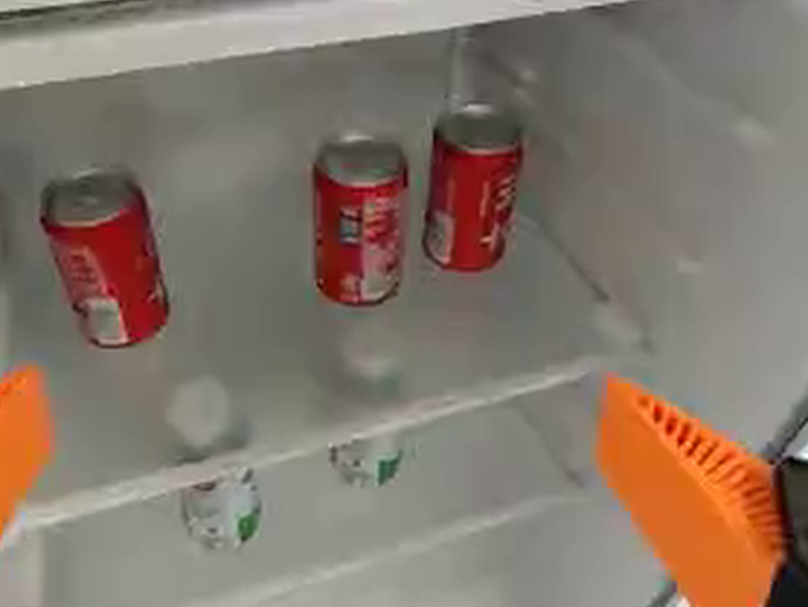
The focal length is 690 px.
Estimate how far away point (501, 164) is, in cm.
42.5
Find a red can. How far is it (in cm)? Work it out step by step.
Pixel: (94, 210)
Opposite edges: (82, 172), (131, 343)
Span in the image = sqrt((131 - 82)^2 + (343 - 172)^2) = 178 px
Real span ≈ 10.5 cm
Depth = focal length * real span / span in the image = 690 * 10.5 / 178 = 40.7 cm
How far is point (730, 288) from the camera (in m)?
0.358
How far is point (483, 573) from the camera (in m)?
0.666
